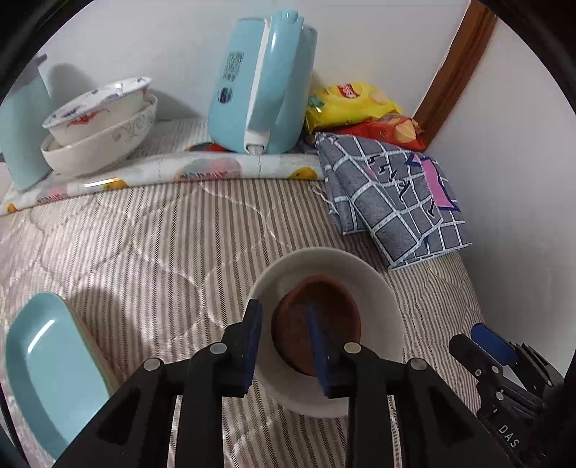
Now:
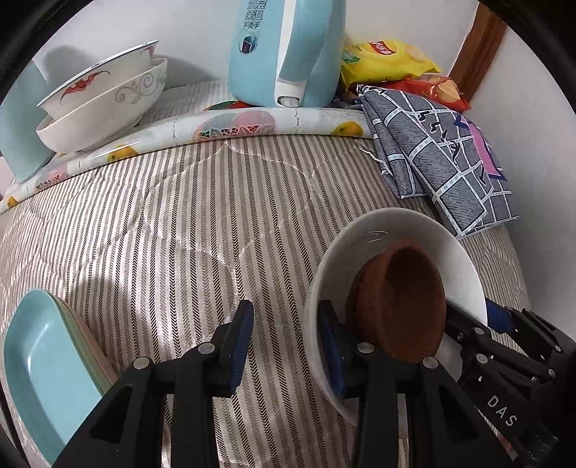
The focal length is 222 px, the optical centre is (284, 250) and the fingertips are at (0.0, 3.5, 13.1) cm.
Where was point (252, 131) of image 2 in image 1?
[222, 176]
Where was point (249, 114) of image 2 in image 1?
[220, 160]
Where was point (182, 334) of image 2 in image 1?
[160, 336]
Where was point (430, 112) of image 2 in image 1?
[380, 155]
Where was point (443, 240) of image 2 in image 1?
[363, 275]
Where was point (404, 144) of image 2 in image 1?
[348, 188]
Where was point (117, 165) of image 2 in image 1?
[111, 194]
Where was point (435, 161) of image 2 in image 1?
[373, 202]
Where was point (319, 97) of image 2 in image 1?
[281, 144]
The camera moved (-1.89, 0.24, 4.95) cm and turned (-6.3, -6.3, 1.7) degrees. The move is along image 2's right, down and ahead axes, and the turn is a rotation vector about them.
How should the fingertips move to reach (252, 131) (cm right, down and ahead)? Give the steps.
In image 1: (222, 176)
Lens distortion: too large to triangulate
Depth by eye ≈ 19.4 cm
Right of the camera ≈ -3.2 cm
Down from the camera ≈ -11.6 cm
Offset = (right, down, depth) − fingertips = (-3.2, -11.6, 19.4) − (0.0, 3.5, 13.1) = (-3.2, -15.1, 6.3) cm
Between the fingers? no
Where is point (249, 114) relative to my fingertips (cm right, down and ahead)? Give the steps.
In image 1: (220, 160)
Lens distortion: too large to triangulate
Depth by eye ≈ 18.4 cm
Right of the camera ≈ -3.4 cm
Down from the camera ≈ -13.2 cm
Offset = (right, down, depth) − fingertips = (-3.4, -13.2, 18.4) − (0.0, 3.5, 13.1) = (-3.4, -16.7, 5.3) cm
Between the fingers? no
